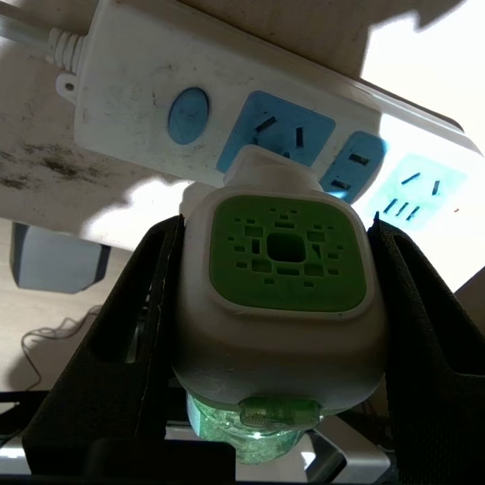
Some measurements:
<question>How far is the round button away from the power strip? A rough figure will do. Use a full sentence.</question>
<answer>Going straight from the round button to the power strip covers 2 centimeters.</answer>
